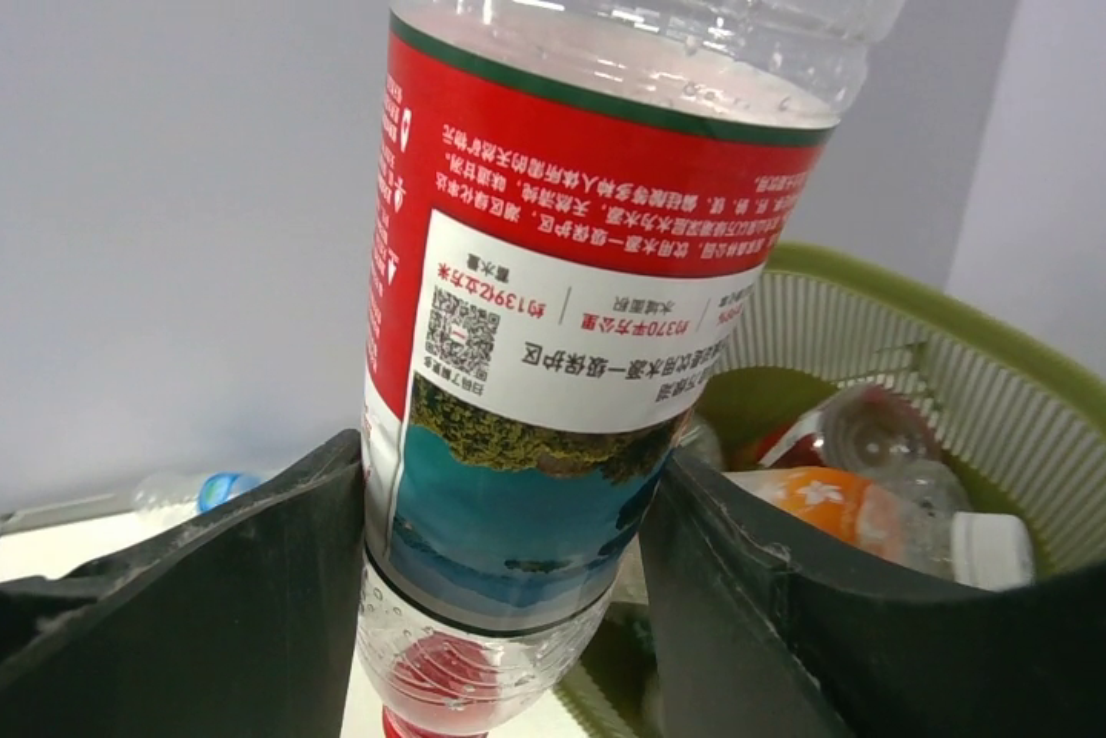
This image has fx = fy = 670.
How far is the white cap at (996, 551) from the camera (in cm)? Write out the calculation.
True span ≈ 2.7 cm
Edge pixels: (951, 551), (1031, 551)
Apparent span = 1031 - 951 = 80 px
Distance = focal length · true span / apparent span = 670 · 2.7 / 80 = 22.6 cm
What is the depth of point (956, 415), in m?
0.336
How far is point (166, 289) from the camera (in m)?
0.578
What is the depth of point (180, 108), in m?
0.453
